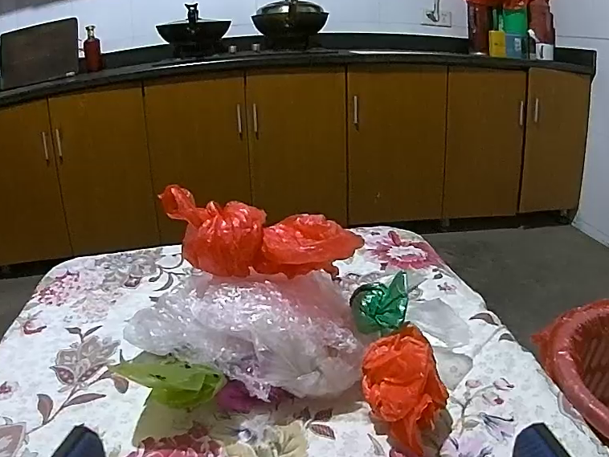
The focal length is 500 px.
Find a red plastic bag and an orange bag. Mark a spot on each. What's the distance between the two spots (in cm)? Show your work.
Red plastic bag: pixel (222, 237), depth ≈ 39.1 cm
Orange bag: pixel (405, 393), depth ≈ 33.6 cm
Gap across the image ≈ 17.8 cm
Depth gap = 39.1 - 33.6 = 5.5 cm
Distance = √(gap across the image² + depth gap²) = √(17.8² + 5.5²) = 18.6 cm
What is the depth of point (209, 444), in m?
0.36
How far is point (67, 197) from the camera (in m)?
1.75
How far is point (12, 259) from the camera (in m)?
1.81
